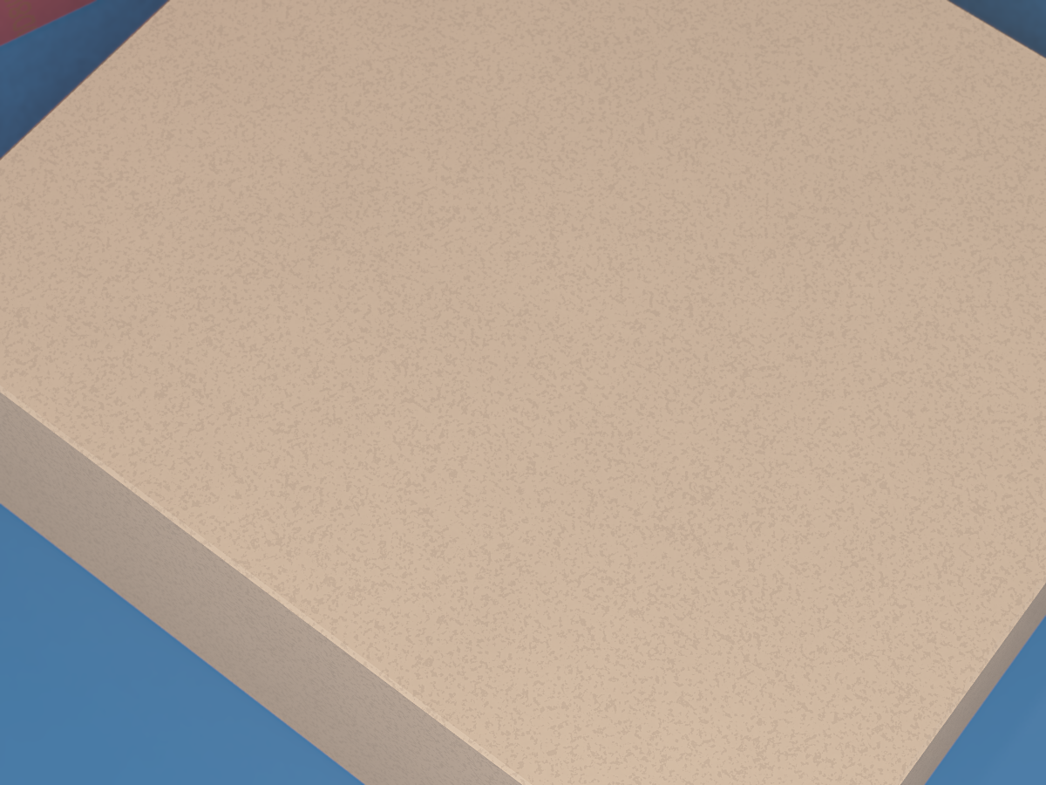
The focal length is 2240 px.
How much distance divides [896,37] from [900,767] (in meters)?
0.15

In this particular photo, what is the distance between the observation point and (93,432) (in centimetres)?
39.7

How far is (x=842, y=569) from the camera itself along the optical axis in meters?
0.39

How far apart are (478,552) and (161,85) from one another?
0.379 feet

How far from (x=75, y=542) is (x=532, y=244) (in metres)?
0.12

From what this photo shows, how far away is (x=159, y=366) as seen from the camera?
1.324 feet

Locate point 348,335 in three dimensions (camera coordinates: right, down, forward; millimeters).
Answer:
(-32, -10, 407)

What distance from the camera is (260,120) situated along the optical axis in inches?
16.87

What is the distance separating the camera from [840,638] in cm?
38.0

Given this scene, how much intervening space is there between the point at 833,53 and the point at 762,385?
0.248ft

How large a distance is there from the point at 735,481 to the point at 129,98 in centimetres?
13.9

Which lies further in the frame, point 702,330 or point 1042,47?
point 1042,47

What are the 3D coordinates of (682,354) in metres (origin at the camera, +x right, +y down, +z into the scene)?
(0.029, -0.007, 0.406)

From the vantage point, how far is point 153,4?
534 millimetres

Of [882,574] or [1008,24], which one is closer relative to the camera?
[882,574]

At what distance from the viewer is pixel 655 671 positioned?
14.86 inches

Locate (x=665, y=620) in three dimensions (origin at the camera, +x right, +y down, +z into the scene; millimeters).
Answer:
(24, 39, 382)

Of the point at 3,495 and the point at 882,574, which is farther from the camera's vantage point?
the point at 3,495

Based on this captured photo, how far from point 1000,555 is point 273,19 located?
0.17 metres

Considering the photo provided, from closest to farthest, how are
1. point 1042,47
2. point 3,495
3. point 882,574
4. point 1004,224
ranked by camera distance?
1. point 882,574
2. point 1004,224
3. point 3,495
4. point 1042,47

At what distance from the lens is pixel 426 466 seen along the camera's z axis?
39.5 centimetres

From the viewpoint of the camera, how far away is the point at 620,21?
1.445 feet

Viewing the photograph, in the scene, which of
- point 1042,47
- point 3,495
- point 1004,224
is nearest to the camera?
point 1004,224
